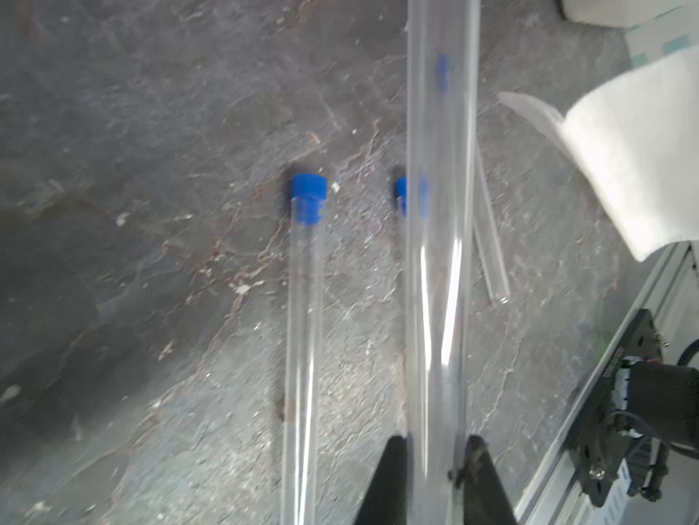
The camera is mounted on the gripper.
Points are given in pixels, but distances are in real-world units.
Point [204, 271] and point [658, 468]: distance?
465 millimeters
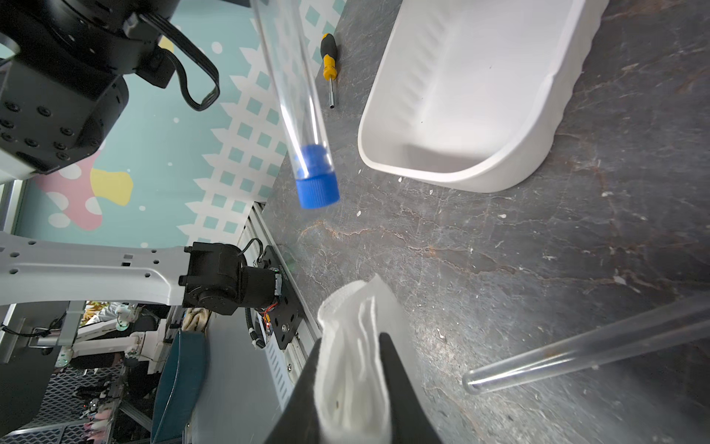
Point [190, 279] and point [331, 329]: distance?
320 millimeters
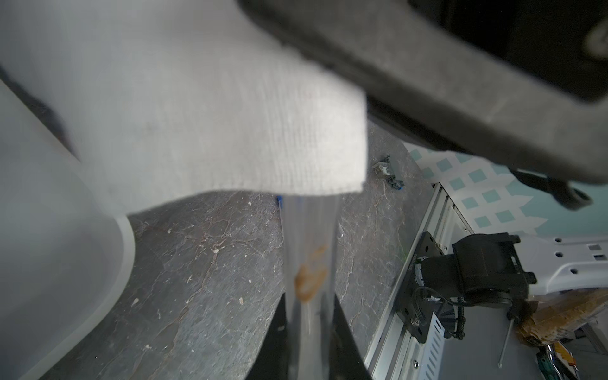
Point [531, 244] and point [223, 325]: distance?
386 millimeters
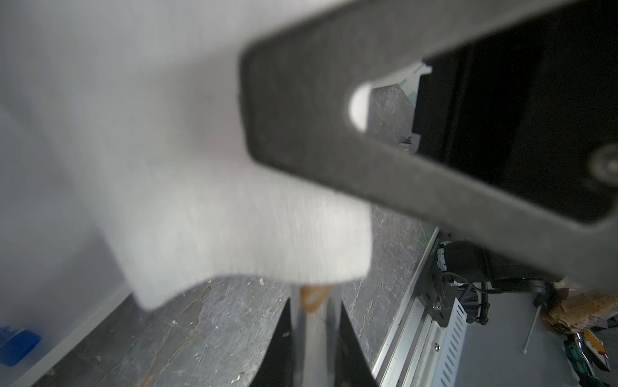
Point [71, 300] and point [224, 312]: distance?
106 millimeters
